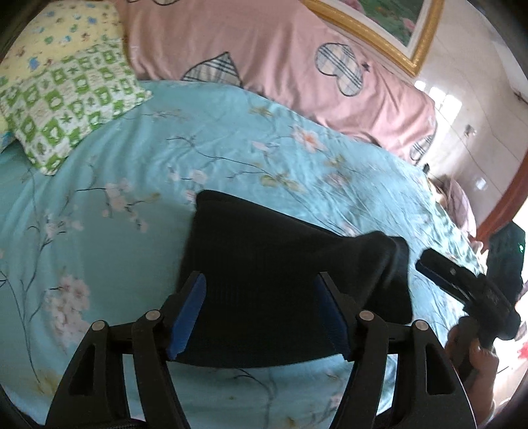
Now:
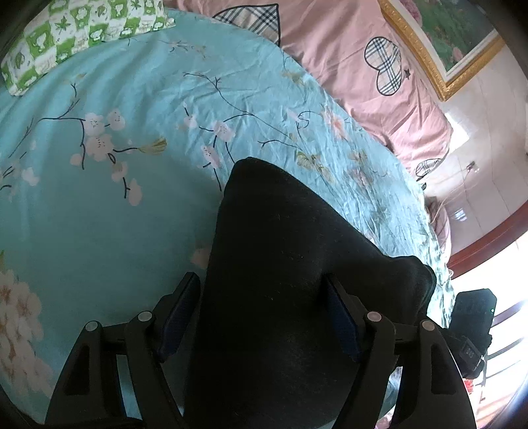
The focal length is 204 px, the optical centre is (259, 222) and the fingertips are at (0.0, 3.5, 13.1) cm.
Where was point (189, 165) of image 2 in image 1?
[176, 205]
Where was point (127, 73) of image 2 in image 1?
[126, 149]
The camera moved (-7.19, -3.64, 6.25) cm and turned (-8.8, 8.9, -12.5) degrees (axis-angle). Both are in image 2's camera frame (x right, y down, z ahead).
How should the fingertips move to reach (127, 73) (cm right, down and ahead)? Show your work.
Match in image 1: (126, 149)
Lens distortion: too large to triangulate
Estimated depth ~ 14.6 cm
Right of the camera ~ -14.9 cm
Down from the camera ~ -16.9 cm
Offset = (right, down, depth) - fingertips = (-14.9, -16.9, 14.6) - (0.0, 3.5, 13.1) = (-14.9, -20.4, 1.5) cm
Would the fingertips close on that exact spot? no
